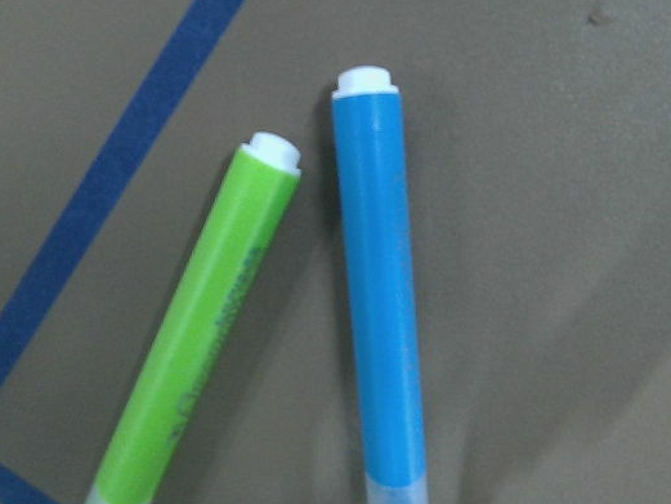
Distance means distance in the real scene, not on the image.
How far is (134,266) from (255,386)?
0.04m

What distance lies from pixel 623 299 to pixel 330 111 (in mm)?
88

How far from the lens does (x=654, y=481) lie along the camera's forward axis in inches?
6.26

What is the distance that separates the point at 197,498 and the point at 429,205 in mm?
101

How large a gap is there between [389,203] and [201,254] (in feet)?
0.15

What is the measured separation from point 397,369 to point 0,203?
10.9cm

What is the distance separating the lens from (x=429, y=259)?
151 millimetres

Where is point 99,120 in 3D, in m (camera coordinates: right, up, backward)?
(-0.059, 0.033, -0.149)

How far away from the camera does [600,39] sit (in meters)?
0.14

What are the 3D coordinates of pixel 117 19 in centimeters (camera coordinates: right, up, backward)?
(-5.3, 5.7, -14.5)

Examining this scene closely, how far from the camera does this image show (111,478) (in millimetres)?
148

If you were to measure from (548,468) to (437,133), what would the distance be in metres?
0.09

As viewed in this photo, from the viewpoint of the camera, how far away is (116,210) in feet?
0.50

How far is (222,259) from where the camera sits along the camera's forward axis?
0.14 m

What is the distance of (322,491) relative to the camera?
162 millimetres

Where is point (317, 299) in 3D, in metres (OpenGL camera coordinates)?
(-0.005, -0.012, -0.154)

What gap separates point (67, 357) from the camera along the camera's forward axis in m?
0.16

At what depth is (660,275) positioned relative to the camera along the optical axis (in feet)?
0.49
